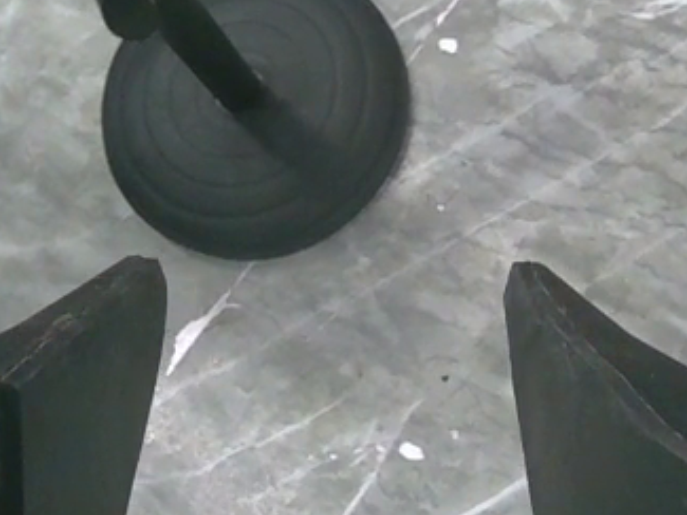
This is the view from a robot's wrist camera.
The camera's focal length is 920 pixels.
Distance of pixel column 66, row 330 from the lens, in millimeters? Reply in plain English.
109 millimeters or so.
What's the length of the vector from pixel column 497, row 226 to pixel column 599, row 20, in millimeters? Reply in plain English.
Approximately 83 millimeters.
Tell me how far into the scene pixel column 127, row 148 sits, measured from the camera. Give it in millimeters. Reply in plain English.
Estimated at 338 millimeters.
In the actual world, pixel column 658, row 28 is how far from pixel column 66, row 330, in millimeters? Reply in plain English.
About 262 millimeters apart.
